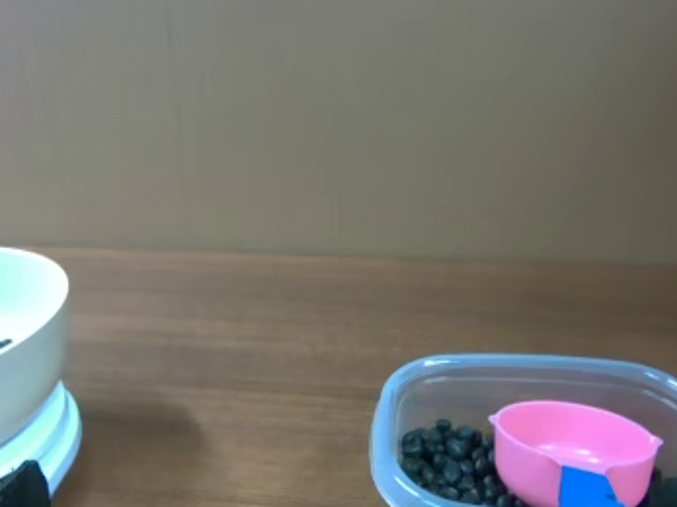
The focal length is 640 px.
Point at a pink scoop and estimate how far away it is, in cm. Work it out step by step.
Position in the image: (555, 433)
Edge pixels: (496, 455), (654, 455)
Size in the image = 654 − 496 = 158 px
Real size ≈ 7.2 cm
Depth = focal length × real size ÷ size in the image = 640 × 7.2 ÷ 158 = 29.2 cm
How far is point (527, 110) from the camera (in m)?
0.565
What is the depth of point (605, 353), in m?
0.475
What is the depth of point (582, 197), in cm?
59.6
